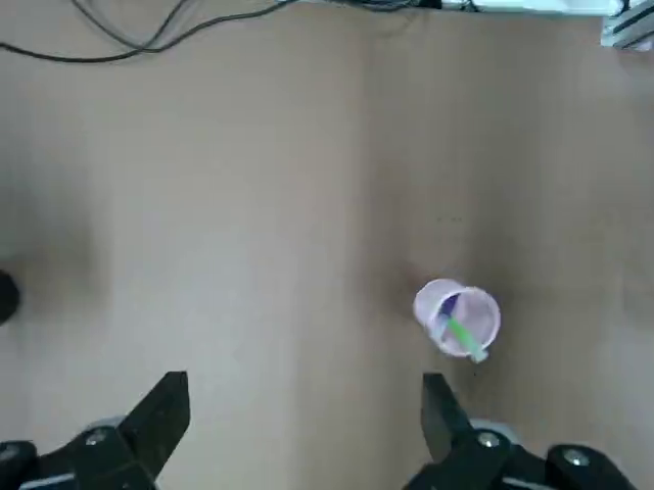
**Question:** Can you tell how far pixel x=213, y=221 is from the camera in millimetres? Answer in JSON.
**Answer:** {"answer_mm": 581}

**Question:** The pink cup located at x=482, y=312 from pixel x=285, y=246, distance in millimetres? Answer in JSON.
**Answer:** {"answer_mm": 292}

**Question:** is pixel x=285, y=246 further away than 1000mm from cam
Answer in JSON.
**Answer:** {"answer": false}

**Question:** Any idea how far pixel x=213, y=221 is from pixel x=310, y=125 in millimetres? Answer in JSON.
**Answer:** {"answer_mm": 199}

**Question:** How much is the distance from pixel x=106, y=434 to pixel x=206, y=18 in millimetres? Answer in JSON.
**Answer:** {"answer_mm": 604}

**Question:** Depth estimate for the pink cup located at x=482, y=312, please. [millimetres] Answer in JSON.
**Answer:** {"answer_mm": 533}

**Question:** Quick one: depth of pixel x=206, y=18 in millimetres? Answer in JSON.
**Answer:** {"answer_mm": 557}

